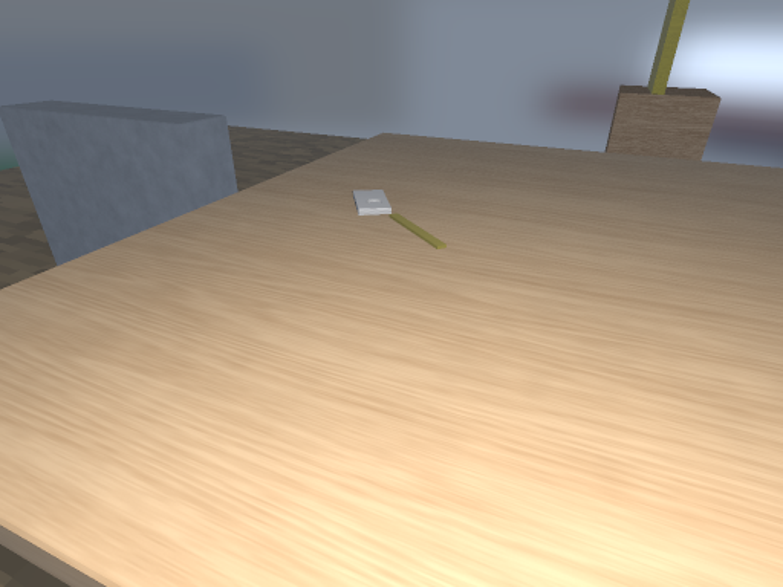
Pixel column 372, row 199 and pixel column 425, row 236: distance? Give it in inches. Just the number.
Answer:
6
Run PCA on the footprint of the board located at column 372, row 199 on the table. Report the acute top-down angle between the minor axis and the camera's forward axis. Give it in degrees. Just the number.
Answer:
81
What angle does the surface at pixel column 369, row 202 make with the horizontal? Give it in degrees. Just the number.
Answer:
3
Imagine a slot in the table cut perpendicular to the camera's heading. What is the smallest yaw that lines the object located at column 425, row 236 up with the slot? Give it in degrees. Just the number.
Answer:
62
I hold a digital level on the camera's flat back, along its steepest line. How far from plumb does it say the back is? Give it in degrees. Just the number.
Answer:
29
